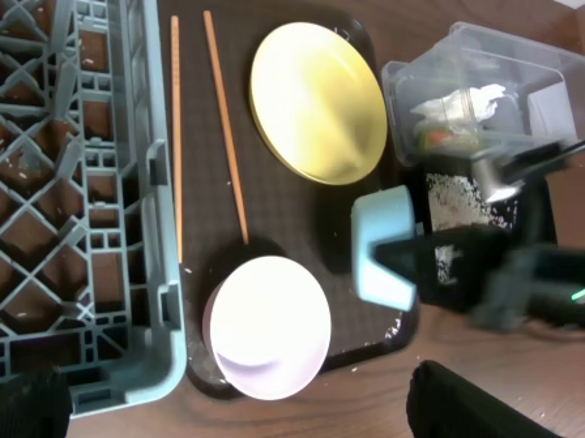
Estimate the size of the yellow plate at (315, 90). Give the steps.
Actual span ≈ 18.4 cm
Edge pixels: (279, 27), (355, 180)
Apparent span = √((355 - 279)² + (180 - 27)²) = 171 px
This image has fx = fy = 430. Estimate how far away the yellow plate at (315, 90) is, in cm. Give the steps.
Depth = focal length × actual span / apparent span = 430 × 18.4 / 171 = 46.3 cm
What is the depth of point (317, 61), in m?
0.483
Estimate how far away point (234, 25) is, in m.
0.441
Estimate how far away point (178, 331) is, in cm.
27.0
